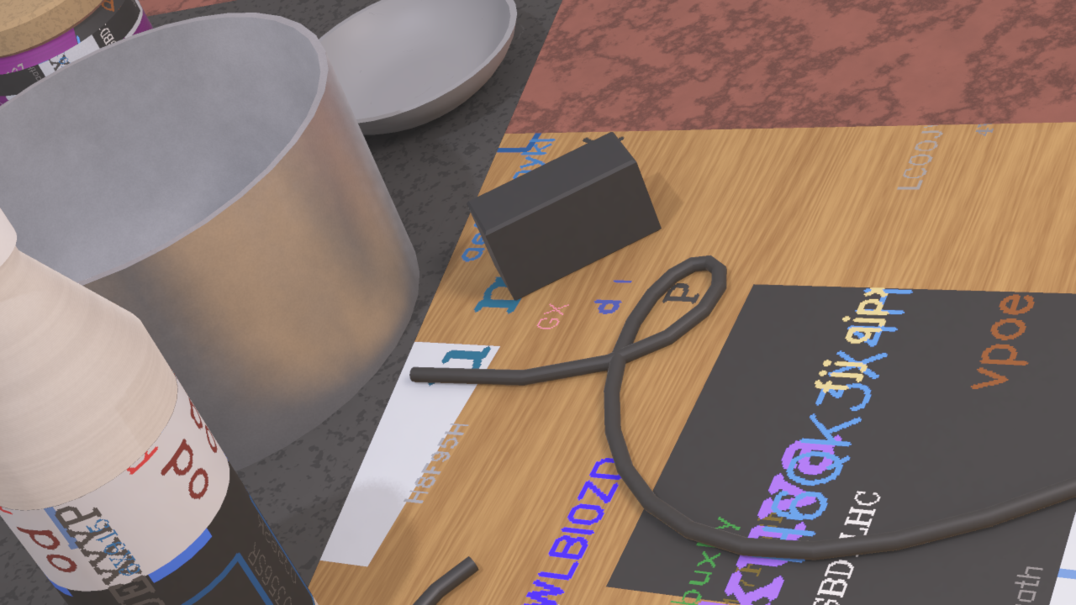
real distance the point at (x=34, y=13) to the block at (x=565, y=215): 266 mm
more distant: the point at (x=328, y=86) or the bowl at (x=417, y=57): the bowl at (x=417, y=57)
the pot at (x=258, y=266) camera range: 592 mm
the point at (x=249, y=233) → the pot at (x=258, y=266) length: 13 mm
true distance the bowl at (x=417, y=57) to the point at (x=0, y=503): 388 mm
